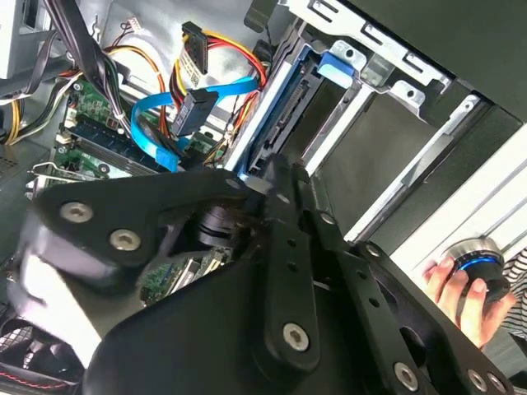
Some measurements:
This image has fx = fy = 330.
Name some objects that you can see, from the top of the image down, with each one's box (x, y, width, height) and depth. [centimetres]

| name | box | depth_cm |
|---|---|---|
| black cable bundle | [44, 0, 86, 137] | 21.2 |
| black power connector | [182, 21, 26, 54] | 17.1 |
| black cable bundle | [23, 32, 34, 63] | 21.5 |
| multicolored wire bundle | [105, 45, 65, 92] | 27.5 |
| blue flat cable | [131, 77, 128, 95] | 15.4 |
| black cable bundle | [18, 80, 50, 57] | 30.8 |
| black power connector | [171, 89, 48, 48] | 13.7 |
| multicolored wire bundle | [3, 100, 18, 45] | 30.4 |
| black cooling fan | [0, 318, 84, 75] | 30.8 |

